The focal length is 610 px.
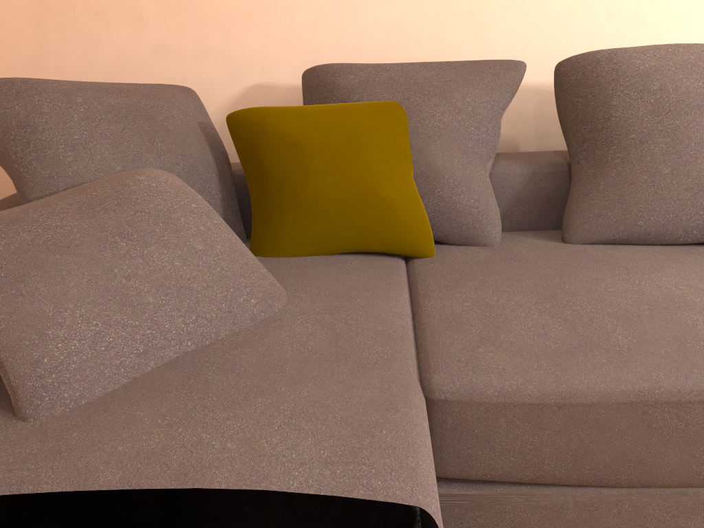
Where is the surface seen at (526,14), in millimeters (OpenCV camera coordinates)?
(645, -922, 2256)

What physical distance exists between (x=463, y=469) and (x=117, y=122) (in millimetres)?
1301

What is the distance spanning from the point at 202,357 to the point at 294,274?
47 cm

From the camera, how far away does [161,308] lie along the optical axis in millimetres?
1228

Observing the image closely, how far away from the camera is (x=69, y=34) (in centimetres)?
235

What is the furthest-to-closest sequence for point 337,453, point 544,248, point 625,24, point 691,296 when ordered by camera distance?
point 625,24
point 544,248
point 691,296
point 337,453

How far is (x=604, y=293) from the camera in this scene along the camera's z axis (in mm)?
1433

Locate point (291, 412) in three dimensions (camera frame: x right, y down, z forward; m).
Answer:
(-0.10, 0.25, 1.04)

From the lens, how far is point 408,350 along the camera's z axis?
129 centimetres

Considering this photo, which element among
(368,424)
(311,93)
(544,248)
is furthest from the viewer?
(311,93)

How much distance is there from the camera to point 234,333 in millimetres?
1311

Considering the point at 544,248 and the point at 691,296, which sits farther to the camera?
the point at 544,248

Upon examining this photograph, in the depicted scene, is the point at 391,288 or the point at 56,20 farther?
the point at 56,20

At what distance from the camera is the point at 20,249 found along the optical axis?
1.18 metres

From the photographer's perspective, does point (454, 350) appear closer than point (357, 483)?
No

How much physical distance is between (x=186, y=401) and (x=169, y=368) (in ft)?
0.44

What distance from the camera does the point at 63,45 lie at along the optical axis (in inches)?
93.1

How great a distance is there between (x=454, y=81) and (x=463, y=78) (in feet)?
0.10

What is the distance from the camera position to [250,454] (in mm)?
935

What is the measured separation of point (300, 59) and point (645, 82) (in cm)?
123

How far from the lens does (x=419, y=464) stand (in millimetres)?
949

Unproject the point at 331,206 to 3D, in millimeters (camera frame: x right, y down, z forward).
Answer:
(-60, -165, 1753)

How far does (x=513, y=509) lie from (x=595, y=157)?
1.09 m
